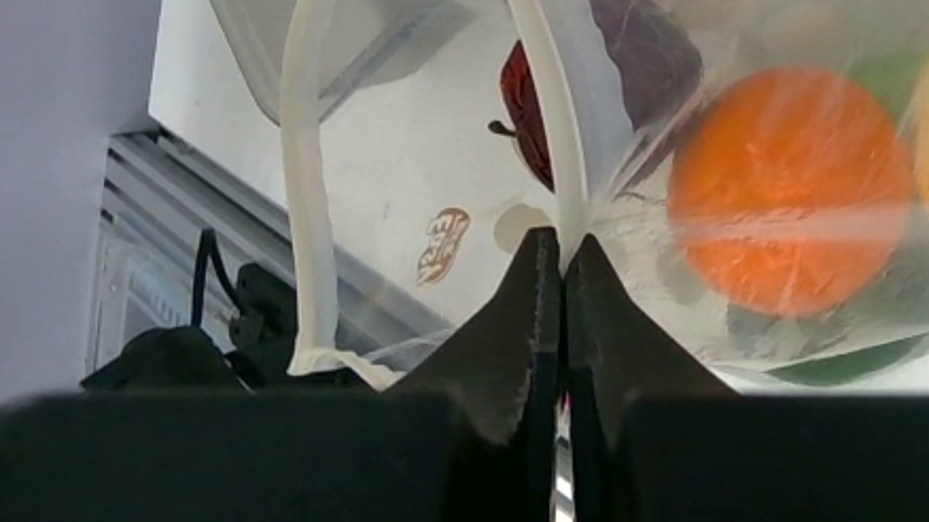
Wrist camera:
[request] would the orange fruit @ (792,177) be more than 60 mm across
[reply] Yes.
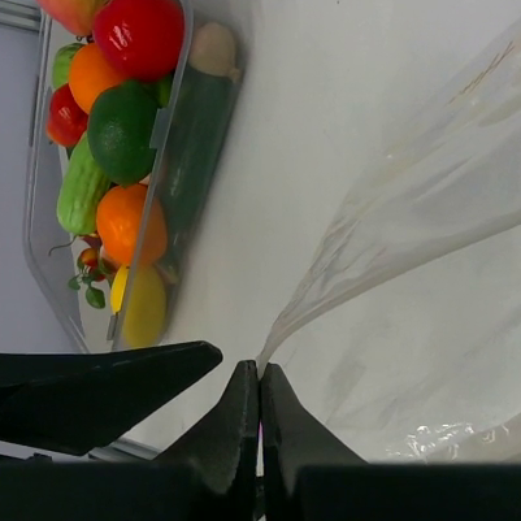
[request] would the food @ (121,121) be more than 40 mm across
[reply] Yes.
